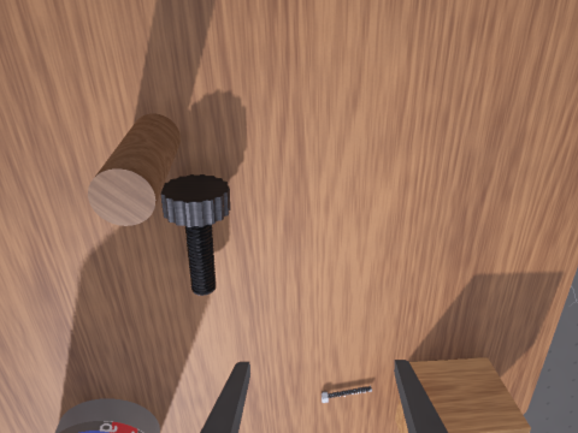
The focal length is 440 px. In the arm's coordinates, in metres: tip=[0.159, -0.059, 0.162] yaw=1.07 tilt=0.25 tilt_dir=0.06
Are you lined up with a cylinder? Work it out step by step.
Cylinder: at (135, 172)
Spot straight below the gripper: (293, 213)
Offset right in the picture ≈ -0.052 m
Offset up in the picture ≈ 0.051 m
Picture right, in the arm's axes = (cos(yaw), sin(yaw)) = (cos(1.07), sin(1.07)) = (0.480, 0.877)
Picture up, in the arm's axes = (-sin(yaw), cos(yaw)) = (-0.877, 0.480)
Move = offset right · picture right + offset up · picture up = -0.052 · (0.480, 0.877) + 0.051 · (-0.877, 0.480) = (-0.070, -0.021) m
Target = tip + move = (0.159, -0.059) + (-0.070, -0.021) = (0.089, -0.080) m
Distance to move = √((-0.070)² + (-0.021)²) = 0.073 m
Lined up (within 0.02 m)? 0.073 ≥ 0.02, so no
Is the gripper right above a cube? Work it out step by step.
Cube: at (467, 397)
Spot straight below the gripper: (293, 213)
Offset right in the picture ≈ 0.094 m
Offset up in the picture ≈ -0.116 m
Picture right, in the arm's axes = (cos(yaw), sin(yaw)) = (cos(1.07), sin(1.07)) = (0.480, 0.877)
Picture up, in the arm's axes = (-sin(yaw), cos(yaw)) = (-0.877, 0.480)
Move = offset right · picture right + offset up · picture up = 0.094 · (0.480, 0.877) + (-0.116) · (-0.877, 0.480) = (0.147, 0.027) m
Target = tip + move = (0.159, -0.059) + (0.147, 0.027) = (0.306, -0.032) m
Distance to move = √(0.147² + 0.027²) = 0.149 m
Lined up (within 0.02 m)? 0.149 ≥ 0.02, so no
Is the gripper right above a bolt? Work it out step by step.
Bolt: at (198, 209)
Spot straight below the gripper: (293, 213)
Offset right in the picture ≈ -0.040 m
Offset up in the picture ≈ 0.020 m
Picture right, in the arm's axes = (cos(yaw), sin(yaw)) = (cos(1.07), sin(1.07)) = (0.480, 0.877)
Picture up, in the arm's axes = (-sin(yaw), cos(yaw)) = (-0.877, 0.480)
Move = offset right · picture right + offset up · picture up = -0.040 · (0.480, 0.877) + 0.020 · (-0.877, 0.480) = (-0.037, -0.025) m
Target = tip + move = (0.159, -0.059) + (-0.037, -0.025) = (0.122, -0.084) m
Distance to move = √((-0.037)² + (-0.025)²) = 0.045 m
Lined up (within 0.02 m)? 0.045 ≥ 0.02, so no
